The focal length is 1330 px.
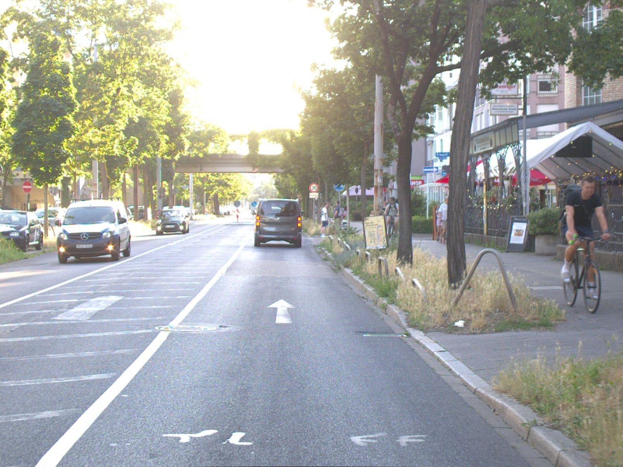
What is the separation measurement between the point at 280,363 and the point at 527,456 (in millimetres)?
5281

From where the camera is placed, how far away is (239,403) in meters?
10.5

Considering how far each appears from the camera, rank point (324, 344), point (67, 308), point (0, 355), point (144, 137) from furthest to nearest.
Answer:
point (144, 137)
point (67, 308)
point (324, 344)
point (0, 355)

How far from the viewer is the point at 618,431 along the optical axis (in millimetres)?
7905

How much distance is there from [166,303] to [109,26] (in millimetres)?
50625

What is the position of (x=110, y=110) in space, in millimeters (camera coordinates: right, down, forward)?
(-9816, -5955, 64890)

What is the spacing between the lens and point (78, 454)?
8160 mm

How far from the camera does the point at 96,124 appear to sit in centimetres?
6444

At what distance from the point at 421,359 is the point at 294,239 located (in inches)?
1475

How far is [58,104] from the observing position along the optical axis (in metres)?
52.1

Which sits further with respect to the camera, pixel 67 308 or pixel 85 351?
pixel 67 308

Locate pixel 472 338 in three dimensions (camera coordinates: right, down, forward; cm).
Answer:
(197, 128, 1637)

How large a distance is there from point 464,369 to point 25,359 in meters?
4.40

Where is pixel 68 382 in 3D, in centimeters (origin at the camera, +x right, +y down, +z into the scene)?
(-210, 129, 1153)

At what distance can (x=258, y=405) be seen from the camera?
10331 mm

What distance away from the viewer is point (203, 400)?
1060cm

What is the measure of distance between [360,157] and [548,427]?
33777 millimetres

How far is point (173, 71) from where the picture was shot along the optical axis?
70.4 metres

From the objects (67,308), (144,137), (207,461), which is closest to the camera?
(207,461)

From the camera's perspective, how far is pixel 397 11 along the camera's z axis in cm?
2728

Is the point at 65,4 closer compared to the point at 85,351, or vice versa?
the point at 85,351

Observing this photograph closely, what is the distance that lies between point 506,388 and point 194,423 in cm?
290
